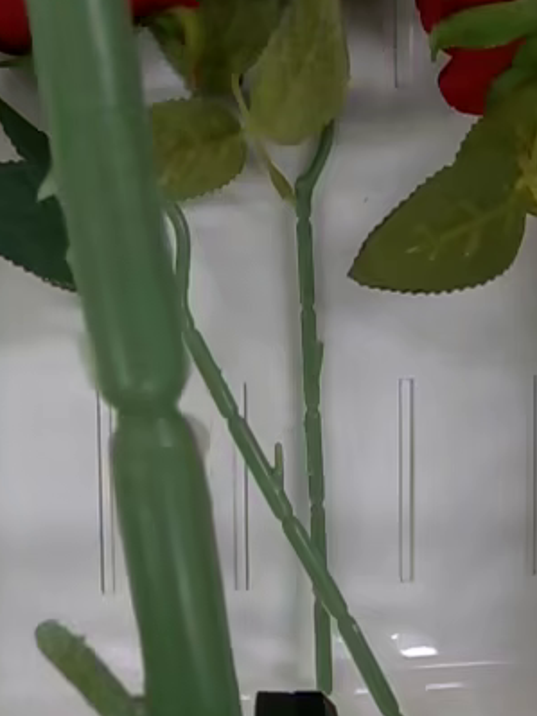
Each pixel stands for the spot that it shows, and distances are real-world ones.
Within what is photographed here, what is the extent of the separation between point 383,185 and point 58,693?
0.209 meters

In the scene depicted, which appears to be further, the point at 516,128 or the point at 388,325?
the point at 388,325

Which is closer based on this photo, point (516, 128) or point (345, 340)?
point (516, 128)

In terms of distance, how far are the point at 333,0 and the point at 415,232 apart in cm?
7.2

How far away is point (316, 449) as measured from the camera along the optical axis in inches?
9.81

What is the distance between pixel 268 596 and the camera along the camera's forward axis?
9.83 inches

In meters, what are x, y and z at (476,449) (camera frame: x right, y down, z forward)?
(0.074, 0.033, 0.257)

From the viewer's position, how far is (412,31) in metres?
0.249

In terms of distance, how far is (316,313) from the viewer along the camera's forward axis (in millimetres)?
247

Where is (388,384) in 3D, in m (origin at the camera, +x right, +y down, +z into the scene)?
(0.042, 0.010, 0.252)

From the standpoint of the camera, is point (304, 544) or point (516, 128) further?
point (304, 544)

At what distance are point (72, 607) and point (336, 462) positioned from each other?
10.5 cm

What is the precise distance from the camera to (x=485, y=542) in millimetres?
258

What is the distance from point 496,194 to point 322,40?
0.225ft

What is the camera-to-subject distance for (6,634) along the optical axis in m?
0.238

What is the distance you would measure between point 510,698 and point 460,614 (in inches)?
1.22

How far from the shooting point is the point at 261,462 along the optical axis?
248 millimetres

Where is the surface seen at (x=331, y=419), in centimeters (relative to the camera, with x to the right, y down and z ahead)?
(2.2, 2.2, 25.0)

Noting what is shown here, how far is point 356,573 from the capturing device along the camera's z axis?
0.828 feet

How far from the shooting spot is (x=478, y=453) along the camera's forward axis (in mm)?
257

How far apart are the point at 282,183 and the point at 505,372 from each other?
0.104 metres
